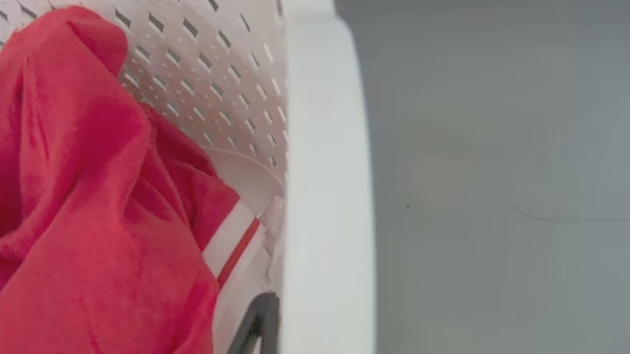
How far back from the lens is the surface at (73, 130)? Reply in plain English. Somewhere near 131 millimetres.
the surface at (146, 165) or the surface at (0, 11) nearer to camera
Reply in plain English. The surface at (146, 165), I think.
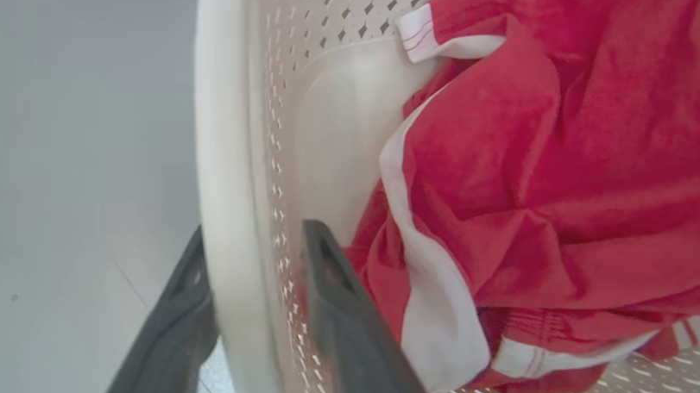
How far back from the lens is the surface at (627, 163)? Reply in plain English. Somewhere near 200 millimetres.
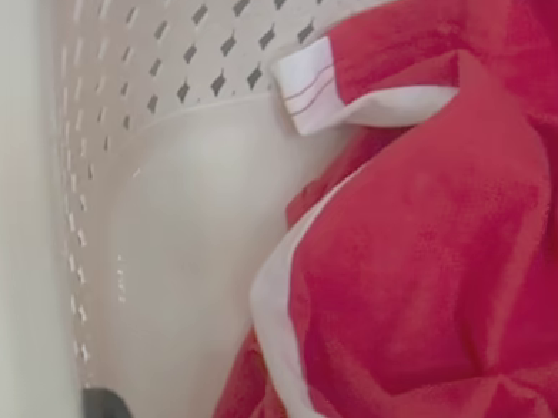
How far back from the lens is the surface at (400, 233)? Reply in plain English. Somewhere near 203 millimetres.
